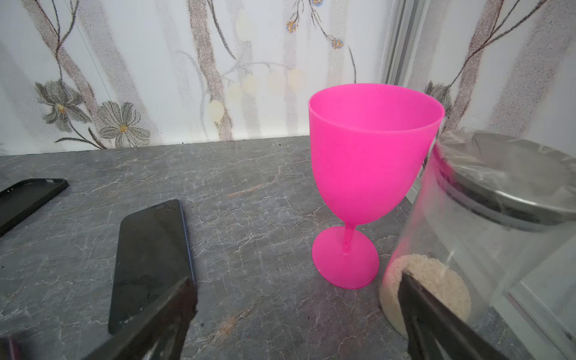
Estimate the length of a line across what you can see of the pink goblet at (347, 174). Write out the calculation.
Real size ~ 17.9 cm
Opposite edges: (312, 258), (386, 84)
Size in the image = sqrt((386 - 312)**2 + (258 - 84)**2) = 189 px
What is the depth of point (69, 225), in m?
0.268
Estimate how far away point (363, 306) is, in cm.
19.3
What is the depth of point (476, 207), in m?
0.098
